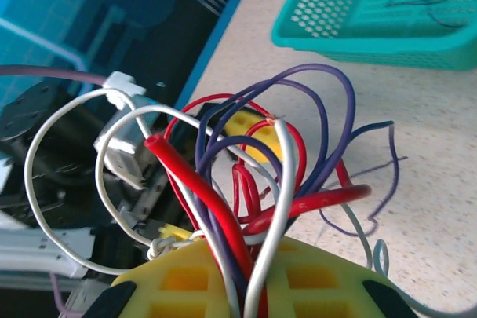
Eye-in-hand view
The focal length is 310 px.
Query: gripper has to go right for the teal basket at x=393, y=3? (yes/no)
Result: yes
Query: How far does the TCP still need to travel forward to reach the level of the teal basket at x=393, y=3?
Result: Roughly 39.0 centimeters ahead of the tips.
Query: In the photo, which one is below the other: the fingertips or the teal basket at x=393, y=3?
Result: In the photo, the fingertips are below the teal basket at x=393, y=3.
